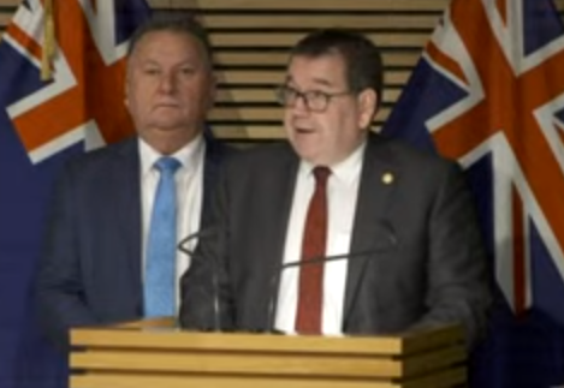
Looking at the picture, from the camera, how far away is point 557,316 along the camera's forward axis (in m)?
14.5

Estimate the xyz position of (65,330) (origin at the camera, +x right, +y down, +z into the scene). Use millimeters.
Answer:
(-607, 384, 12949)

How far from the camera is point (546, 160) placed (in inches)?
569

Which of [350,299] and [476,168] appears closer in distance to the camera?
[350,299]

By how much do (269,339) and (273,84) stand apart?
5.24m

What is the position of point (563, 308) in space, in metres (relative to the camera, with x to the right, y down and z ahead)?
(0.88, 0.36, 14.50)

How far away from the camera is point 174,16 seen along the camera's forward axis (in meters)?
14.9

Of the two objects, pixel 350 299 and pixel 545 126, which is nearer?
pixel 350 299

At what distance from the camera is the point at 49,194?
1468 cm

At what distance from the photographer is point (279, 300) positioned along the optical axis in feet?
38.0

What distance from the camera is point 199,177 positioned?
1355cm

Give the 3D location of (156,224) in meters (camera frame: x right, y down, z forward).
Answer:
(-0.36, 0.09, 13.42)

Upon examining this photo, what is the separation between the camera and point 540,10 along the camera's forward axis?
1462 centimetres

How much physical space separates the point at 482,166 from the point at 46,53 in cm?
141

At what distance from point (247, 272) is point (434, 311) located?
1.67ft

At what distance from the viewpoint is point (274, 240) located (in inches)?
462

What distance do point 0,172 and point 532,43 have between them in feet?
5.67

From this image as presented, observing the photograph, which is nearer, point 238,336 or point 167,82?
point 238,336

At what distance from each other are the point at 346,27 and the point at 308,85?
3554 mm

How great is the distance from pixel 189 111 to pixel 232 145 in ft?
2.66

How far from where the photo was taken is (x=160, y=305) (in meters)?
13.3
